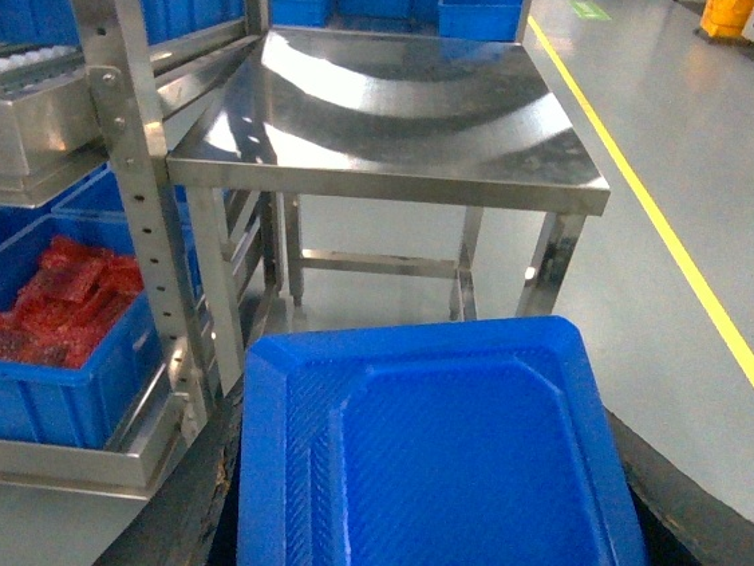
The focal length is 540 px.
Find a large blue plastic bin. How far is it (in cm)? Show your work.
Pixel: (431, 444)
Edges: (243, 441), (612, 441)
Apparent size = 612 − 243 = 369 px
Real size ≈ 4.6 cm
Depth = focal length × real size ÷ apparent size = 540 × 4.6 ÷ 369 = 6.7 cm
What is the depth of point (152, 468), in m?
0.853
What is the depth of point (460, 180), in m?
0.654
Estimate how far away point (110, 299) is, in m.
1.055
